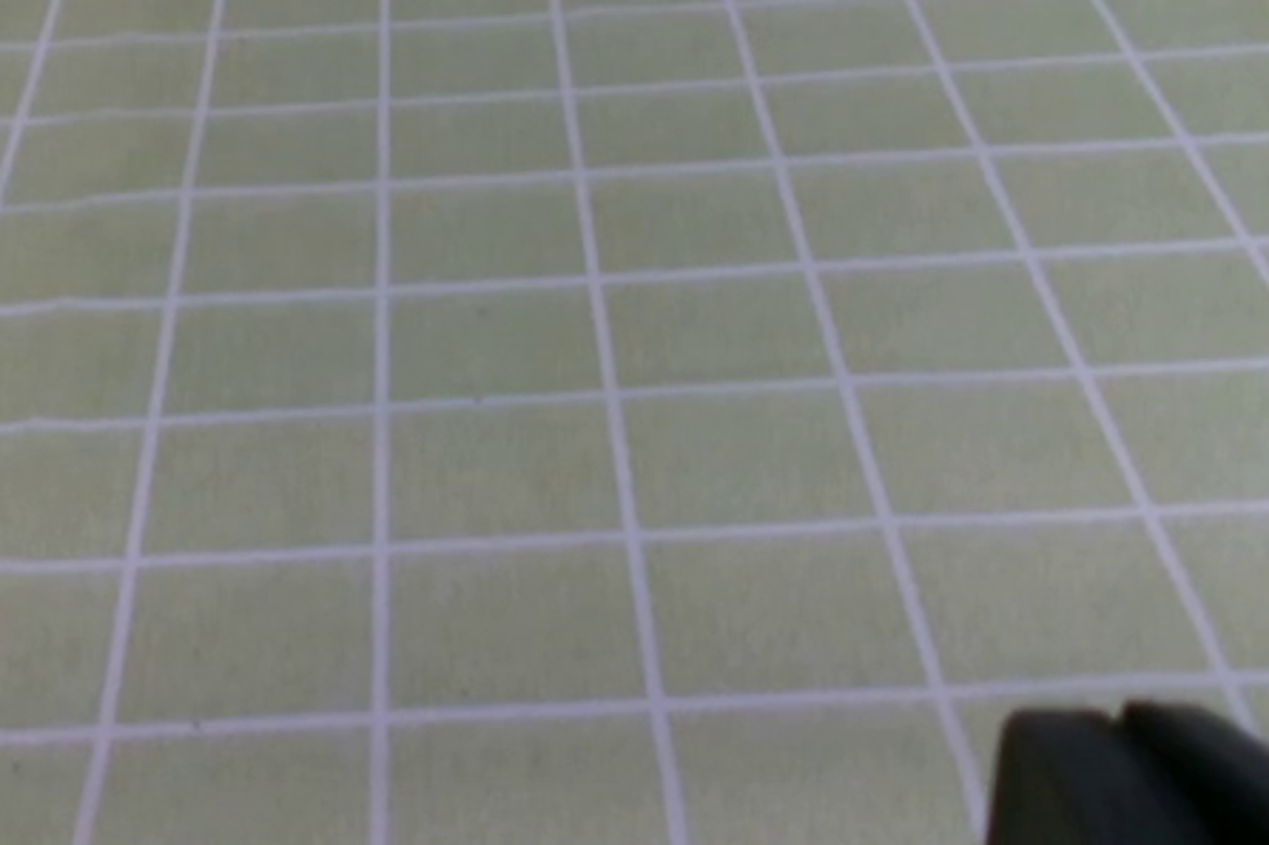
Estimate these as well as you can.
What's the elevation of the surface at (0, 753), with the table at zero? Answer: 0.000 m
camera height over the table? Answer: 0.246 m
